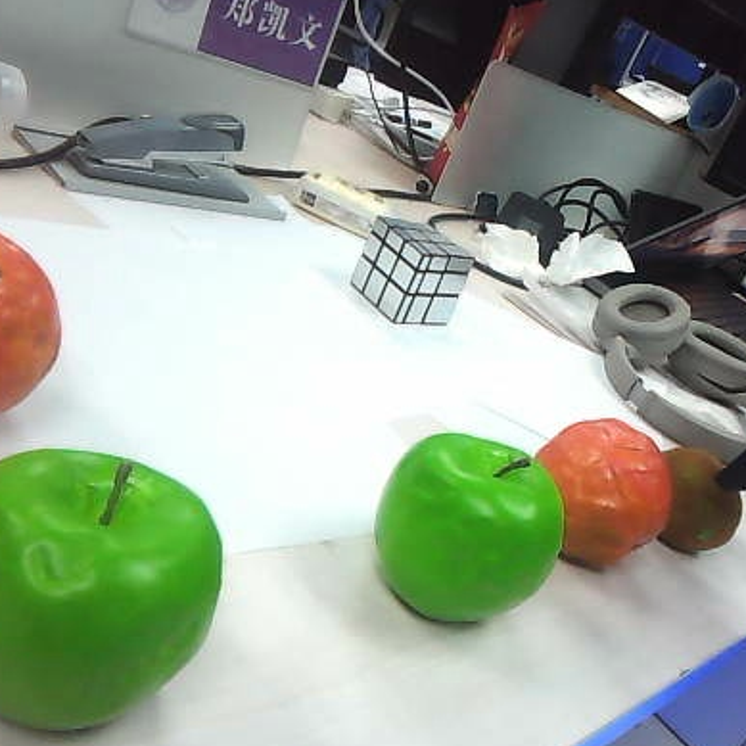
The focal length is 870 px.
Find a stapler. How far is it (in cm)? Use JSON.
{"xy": [169, 154], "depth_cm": 63.9}
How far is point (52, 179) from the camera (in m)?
0.584
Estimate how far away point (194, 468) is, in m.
0.390
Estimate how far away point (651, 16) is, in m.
1.224
